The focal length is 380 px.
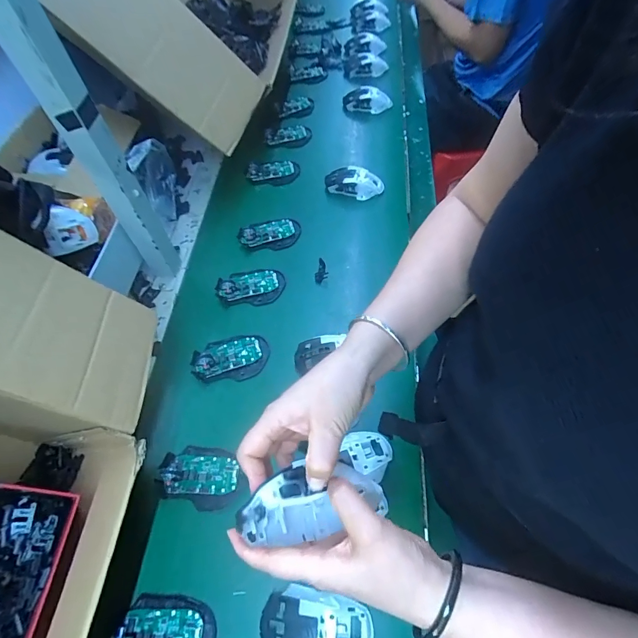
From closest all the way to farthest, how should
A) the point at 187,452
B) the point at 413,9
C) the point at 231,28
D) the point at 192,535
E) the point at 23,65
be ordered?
the point at 23,65 → the point at 192,535 → the point at 187,452 → the point at 231,28 → the point at 413,9

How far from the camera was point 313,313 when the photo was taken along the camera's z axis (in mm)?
632

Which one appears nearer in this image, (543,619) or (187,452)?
(543,619)

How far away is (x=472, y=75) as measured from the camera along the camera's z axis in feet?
3.502

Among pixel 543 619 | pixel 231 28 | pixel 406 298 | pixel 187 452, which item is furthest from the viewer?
pixel 231 28

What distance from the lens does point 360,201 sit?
76.5cm

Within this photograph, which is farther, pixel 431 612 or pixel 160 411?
pixel 160 411

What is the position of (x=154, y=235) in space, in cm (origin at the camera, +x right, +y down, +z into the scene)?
(-25.9, -13.2, 60.5)

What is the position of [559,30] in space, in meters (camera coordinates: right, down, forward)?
(0.133, -0.159, 0.212)

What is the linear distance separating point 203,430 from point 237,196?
0.463 m

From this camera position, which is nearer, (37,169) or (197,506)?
(197,506)

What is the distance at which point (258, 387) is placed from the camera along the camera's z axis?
1.867ft

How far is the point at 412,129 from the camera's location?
2.859 feet

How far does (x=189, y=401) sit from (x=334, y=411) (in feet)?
1.141

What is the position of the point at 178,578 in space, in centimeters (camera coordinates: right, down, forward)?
(-16.4, 30.4, 45.1)

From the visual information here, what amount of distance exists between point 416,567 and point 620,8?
0.319 metres

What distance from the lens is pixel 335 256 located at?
70.3cm

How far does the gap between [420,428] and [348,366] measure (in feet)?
0.410

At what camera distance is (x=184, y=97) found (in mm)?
1037

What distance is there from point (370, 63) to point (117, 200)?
0.784 m

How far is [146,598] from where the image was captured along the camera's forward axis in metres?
0.440

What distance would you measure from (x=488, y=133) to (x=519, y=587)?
1.310 m

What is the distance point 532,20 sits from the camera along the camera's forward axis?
0.924 metres
